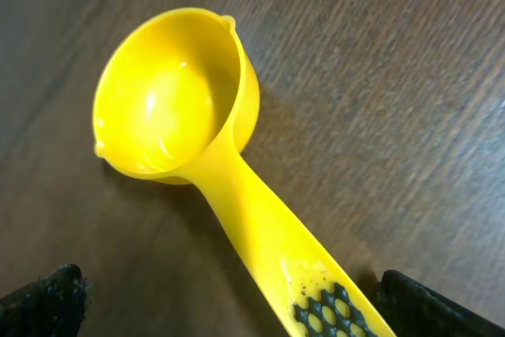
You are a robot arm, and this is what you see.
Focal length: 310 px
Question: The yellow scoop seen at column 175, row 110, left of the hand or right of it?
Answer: Left!

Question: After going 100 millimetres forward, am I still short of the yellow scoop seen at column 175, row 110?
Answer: No

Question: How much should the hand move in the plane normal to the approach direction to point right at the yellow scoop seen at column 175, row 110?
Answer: Left: 26 millimetres, up: 38 millimetres

